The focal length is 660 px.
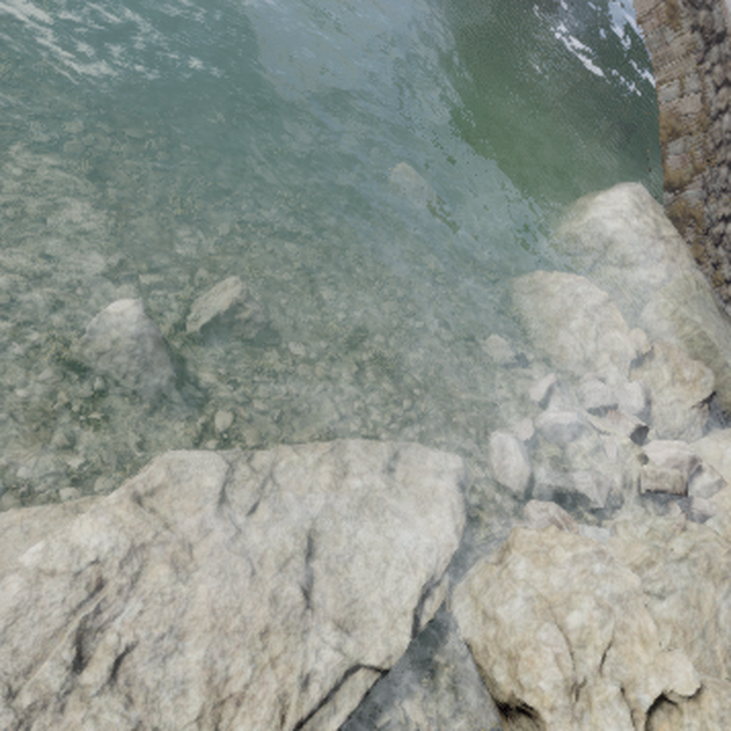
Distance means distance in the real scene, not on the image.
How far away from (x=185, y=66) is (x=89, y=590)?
9.11m

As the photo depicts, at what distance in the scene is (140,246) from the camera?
9287mm

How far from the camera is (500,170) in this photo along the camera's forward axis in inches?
559

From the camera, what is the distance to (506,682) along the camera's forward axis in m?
5.81

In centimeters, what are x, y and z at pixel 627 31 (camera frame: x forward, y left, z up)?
(2165, -878, 1099)

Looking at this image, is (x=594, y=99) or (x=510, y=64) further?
(x=594, y=99)

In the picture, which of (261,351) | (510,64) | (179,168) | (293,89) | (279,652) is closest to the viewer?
(279,652)

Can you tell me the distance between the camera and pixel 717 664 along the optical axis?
7619 mm

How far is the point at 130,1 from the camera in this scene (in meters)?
12.1

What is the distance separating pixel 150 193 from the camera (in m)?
9.94

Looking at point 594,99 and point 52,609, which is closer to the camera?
point 52,609

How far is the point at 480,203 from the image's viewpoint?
13.2 metres

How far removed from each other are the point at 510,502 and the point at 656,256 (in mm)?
7343

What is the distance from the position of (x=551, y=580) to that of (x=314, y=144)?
8755mm

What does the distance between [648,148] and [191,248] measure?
14.0 m

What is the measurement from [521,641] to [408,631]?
3.97 feet

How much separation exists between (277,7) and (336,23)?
4.17ft

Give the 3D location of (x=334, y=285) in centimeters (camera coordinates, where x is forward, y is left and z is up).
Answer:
(1024, 38, 117)

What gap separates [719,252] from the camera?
13187 millimetres

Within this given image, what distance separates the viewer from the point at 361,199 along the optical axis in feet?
38.6

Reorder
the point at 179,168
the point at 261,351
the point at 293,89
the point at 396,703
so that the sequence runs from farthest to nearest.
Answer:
the point at 293,89
the point at 179,168
the point at 261,351
the point at 396,703

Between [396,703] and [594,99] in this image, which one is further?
[594,99]

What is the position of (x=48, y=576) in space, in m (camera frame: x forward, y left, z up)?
(5.62, 2.49, -1.72)
